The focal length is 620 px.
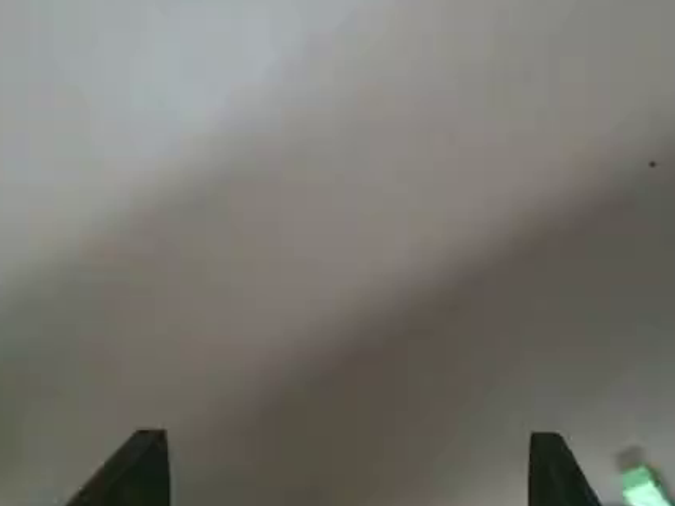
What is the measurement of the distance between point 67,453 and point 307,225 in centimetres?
28.9

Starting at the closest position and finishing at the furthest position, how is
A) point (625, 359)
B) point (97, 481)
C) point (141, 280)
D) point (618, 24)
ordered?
point (97, 481) < point (618, 24) < point (625, 359) < point (141, 280)

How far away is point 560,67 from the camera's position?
1.217ft

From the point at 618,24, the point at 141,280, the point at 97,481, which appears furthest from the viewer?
the point at 141,280

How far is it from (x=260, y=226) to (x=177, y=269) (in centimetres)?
7.3

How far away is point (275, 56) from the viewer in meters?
0.406

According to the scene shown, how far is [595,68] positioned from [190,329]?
33.7cm

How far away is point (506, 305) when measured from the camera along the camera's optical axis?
1.366 feet

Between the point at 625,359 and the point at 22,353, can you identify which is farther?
the point at 22,353

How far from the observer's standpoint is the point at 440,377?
44.0cm

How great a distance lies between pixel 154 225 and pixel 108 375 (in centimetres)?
13.2

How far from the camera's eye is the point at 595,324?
40.6 centimetres

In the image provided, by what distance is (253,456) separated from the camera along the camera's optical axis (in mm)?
489

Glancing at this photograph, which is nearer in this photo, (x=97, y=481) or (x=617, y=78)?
(x=97, y=481)

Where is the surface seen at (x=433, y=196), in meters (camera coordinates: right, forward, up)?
(0.065, 0.408, 0.038)

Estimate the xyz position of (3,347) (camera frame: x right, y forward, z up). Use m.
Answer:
(-0.266, 0.511, -0.075)

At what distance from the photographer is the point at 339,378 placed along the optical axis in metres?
0.457

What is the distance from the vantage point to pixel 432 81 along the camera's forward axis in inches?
15.33

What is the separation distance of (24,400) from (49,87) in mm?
255

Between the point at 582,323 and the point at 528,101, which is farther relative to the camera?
the point at 582,323

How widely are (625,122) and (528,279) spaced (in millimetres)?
118

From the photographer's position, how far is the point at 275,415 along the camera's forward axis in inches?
18.72

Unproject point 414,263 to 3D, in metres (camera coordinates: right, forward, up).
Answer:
(0.054, 0.422, -0.007)
